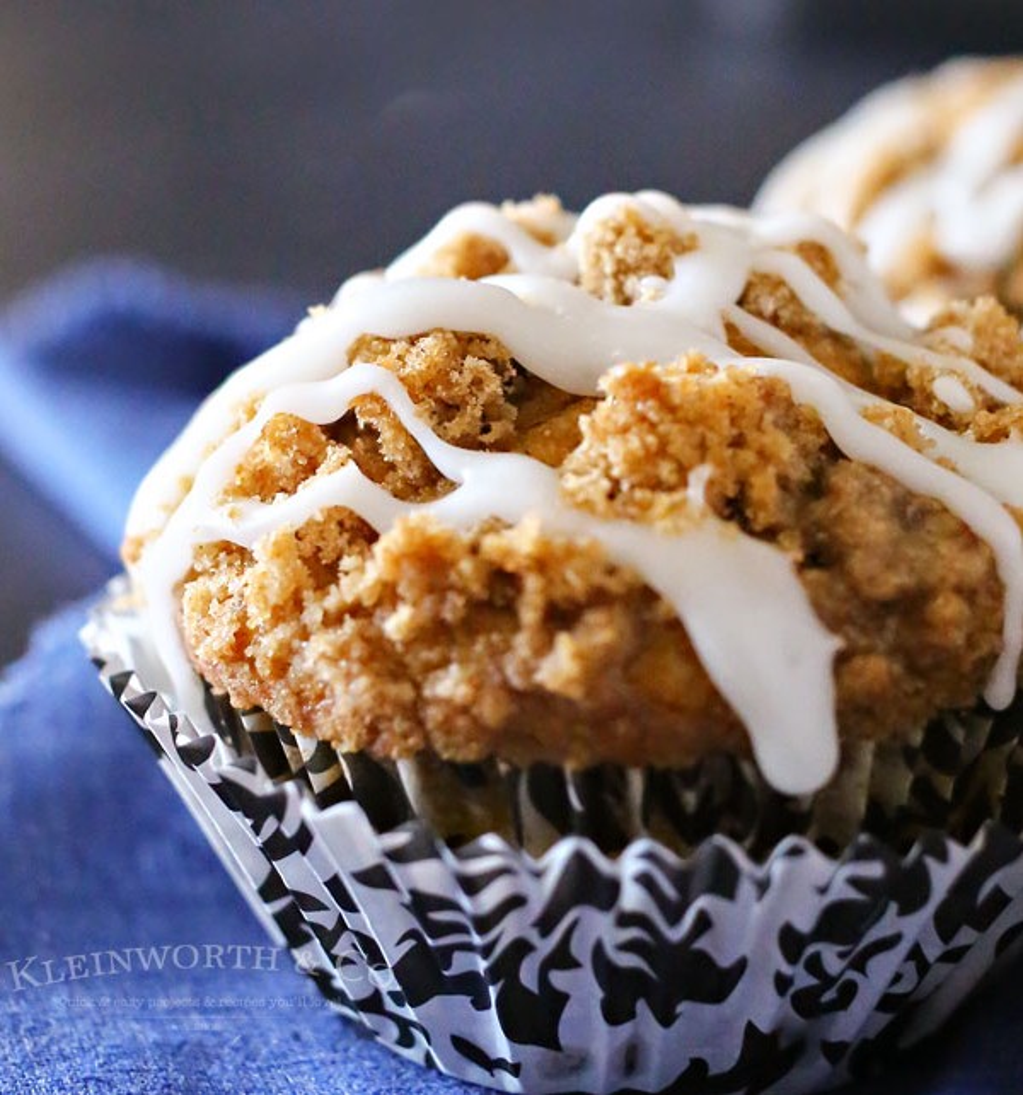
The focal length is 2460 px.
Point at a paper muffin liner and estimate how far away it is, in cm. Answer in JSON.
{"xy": [664, 802], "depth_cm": 17.9}
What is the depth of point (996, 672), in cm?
18.1
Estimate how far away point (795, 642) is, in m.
0.174
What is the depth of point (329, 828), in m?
0.177
